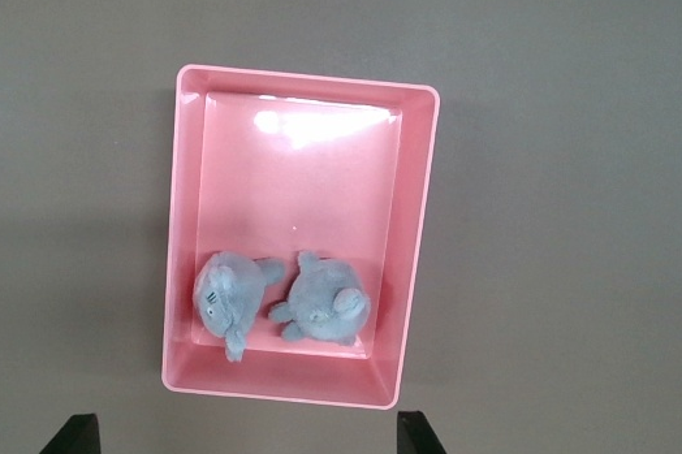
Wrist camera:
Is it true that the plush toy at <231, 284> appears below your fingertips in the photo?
No.

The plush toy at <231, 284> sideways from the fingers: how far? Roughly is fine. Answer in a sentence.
The arm's lateral step to align the jaws with the plush toy at <231, 284> is 0.04 metres left.

